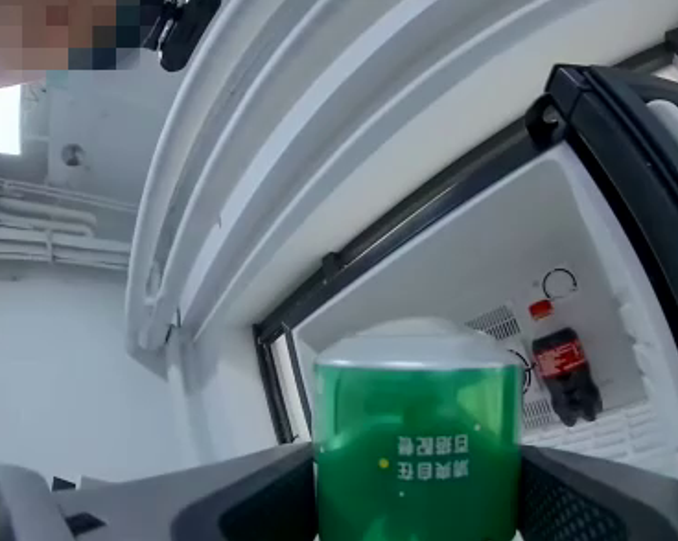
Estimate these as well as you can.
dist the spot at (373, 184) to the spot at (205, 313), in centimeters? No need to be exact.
Approximately 164 cm.

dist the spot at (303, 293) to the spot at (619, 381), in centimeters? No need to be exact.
Approximately 151 cm.

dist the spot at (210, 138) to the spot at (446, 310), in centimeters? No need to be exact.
Approximately 104 cm.

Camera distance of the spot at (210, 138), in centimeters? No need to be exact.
Roughly 101 cm from the viewpoint.

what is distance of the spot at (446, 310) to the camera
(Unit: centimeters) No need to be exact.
42 cm, roughly.

